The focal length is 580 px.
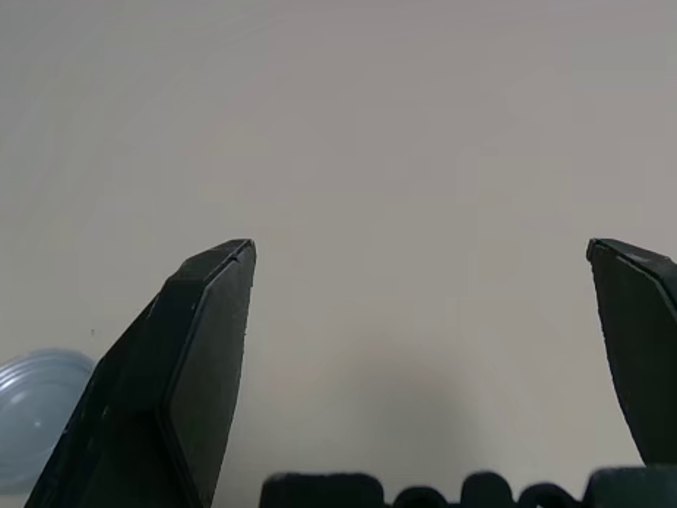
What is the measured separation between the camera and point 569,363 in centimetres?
21.1

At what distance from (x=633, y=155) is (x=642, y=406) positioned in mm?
234

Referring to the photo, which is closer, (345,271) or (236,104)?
(345,271)

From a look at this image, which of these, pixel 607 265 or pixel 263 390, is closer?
pixel 607 265

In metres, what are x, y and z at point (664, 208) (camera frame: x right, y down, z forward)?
(0.155, -0.021, 0.264)

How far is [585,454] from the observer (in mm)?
188

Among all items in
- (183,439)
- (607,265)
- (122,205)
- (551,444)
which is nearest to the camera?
(183,439)

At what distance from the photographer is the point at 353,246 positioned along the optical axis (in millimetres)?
260

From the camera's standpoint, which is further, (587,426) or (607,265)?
(587,426)

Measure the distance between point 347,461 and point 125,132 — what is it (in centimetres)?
23.6

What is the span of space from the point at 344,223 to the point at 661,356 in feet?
0.618

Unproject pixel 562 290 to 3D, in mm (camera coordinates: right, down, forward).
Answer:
(93, 15, 235)

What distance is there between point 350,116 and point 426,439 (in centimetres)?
20.2

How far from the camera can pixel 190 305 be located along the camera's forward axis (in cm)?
9.2

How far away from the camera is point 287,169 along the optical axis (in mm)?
303

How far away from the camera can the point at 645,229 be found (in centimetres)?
25.5

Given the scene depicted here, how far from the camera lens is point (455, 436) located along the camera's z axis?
19.4 centimetres

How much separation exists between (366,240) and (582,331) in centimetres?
9.9

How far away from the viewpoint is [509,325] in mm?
224

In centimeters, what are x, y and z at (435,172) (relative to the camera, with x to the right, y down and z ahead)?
(4.9, -4.2, 29.2)

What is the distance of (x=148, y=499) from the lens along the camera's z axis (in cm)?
7.9

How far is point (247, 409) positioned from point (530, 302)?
0.117 meters

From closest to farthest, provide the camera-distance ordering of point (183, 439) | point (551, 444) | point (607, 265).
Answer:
point (183, 439) < point (607, 265) < point (551, 444)
